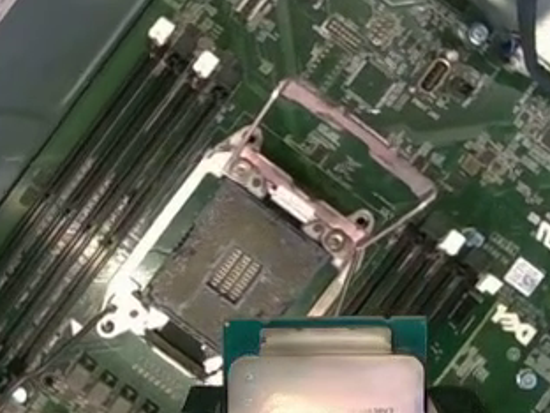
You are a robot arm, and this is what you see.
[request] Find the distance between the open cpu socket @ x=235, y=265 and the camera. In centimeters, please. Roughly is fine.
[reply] 28 cm or so.
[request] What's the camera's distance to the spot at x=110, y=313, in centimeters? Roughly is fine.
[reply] Roughly 28 cm from the viewpoint.
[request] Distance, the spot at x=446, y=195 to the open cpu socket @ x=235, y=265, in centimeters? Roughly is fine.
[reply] Straight line: 9 cm.
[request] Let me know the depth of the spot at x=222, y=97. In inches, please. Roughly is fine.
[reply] That's 11 in.
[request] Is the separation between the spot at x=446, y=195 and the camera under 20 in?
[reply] yes
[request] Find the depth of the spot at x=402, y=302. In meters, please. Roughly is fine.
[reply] That's 0.28 m.
